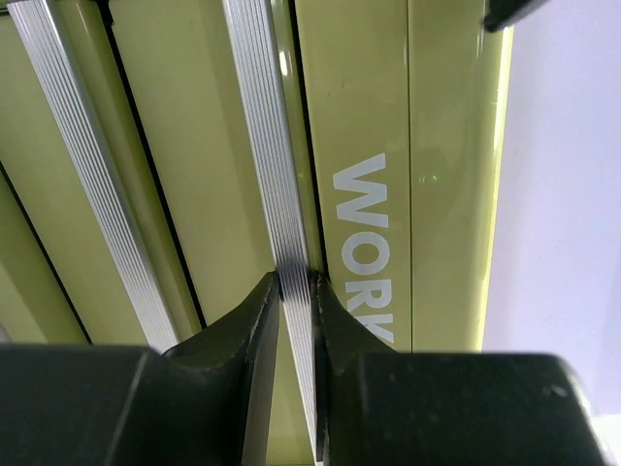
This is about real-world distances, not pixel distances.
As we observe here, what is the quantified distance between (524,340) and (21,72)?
24.23 inches

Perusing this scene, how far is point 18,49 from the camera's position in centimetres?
11.6

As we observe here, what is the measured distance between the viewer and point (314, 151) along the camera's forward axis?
0.388ft

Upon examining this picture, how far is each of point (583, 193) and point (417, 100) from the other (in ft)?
1.461

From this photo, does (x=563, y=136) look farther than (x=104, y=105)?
Yes

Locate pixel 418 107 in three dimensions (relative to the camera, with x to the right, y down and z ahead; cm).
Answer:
(3.1, -3.8, 11.0)

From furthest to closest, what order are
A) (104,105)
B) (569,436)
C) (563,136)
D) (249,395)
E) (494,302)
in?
(494,302), (563,136), (104,105), (249,395), (569,436)

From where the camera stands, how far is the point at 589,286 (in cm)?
49.8

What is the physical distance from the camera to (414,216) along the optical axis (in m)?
0.126

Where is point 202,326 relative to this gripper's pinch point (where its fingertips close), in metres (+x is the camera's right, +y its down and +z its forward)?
(-0.042, 0.023, 0.020)

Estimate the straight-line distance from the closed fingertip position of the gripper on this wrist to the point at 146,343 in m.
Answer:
0.081

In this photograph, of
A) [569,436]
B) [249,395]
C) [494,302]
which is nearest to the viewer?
[569,436]

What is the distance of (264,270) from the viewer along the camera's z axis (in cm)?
14.7

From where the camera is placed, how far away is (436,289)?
13.9cm

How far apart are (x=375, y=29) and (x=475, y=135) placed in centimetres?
4.2

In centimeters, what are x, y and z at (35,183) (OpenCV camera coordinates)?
(-10.4, -2.1, 14.2)

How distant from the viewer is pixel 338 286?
142mm

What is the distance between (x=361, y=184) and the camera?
12.2 cm

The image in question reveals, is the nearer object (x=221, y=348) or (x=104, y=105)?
(x=221, y=348)

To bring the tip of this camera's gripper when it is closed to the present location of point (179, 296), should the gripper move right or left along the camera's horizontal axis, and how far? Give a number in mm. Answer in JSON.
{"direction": "left", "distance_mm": 47}

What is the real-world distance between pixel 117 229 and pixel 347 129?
0.299 ft

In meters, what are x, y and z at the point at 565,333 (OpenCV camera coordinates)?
(0.361, 0.134, 0.533)

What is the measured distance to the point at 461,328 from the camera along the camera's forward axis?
147 mm

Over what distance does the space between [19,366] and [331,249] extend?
4.21 inches

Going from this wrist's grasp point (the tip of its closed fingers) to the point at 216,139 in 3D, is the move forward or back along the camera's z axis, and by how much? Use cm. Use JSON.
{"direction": "back", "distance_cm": 2.5}

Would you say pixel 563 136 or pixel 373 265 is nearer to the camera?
pixel 373 265
